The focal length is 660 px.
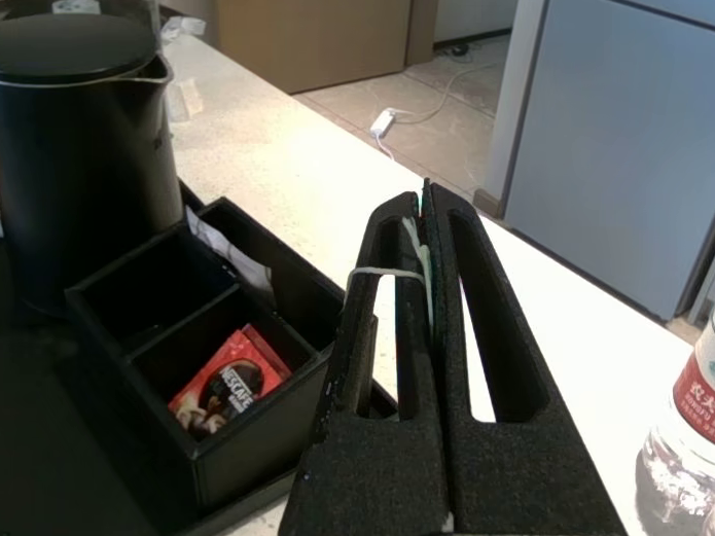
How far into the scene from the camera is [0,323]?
48.5cm

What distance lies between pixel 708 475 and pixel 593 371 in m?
0.126

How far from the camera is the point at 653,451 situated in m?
0.393

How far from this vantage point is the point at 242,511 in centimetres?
36.5

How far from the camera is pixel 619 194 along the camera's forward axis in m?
1.604

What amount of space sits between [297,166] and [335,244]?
147mm

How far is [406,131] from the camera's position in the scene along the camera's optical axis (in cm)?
254.7

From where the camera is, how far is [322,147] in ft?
2.396

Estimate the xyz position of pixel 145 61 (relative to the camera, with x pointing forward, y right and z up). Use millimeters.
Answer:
(427, -138, 135)

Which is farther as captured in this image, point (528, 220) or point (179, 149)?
point (528, 220)

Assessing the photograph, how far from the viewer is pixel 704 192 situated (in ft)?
4.677

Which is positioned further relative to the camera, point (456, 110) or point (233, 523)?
point (456, 110)

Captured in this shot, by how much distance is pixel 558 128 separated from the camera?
170.9cm

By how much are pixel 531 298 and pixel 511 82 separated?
1419 millimetres

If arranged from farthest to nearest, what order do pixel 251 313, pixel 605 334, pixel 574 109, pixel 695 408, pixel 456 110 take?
pixel 456 110 > pixel 574 109 > pixel 605 334 > pixel 251 313 > pixel 695 408

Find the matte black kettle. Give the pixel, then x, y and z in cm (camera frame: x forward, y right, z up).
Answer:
[67, 152], at (42.5, -18.7, 7.4)

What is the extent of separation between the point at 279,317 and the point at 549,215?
1.552 m

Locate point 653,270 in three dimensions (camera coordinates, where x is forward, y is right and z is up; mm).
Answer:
(1586, 714, -4)
